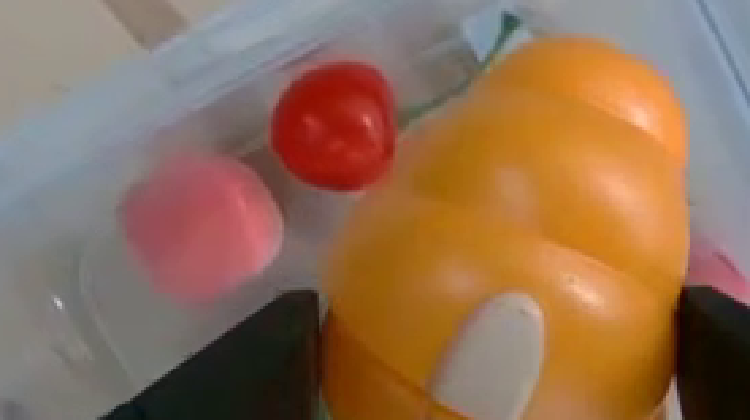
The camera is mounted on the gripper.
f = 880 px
the red cherry located at (334,120) how wide
Answer in cm. Reply in plain English. From the image, the width of the red cherry located at (334,120) is estimated at 2.4 cm.
I want the one farther from the camera, the red cherry located at (334,120) or the orange toy located at (507,253). Reply in plain English. As for the red cherry located at (334,120) and the orange toy located at (507,253), the farther away is the red cherry.
What's the straight distance from the orange toy located at (507,253) over to the red cherry located at (334,120)? Answer in cm. Reply in plain English. Going straight from the orange toy located at (507,253) to the red cherry located at (334,120) covers 8.7 cm.
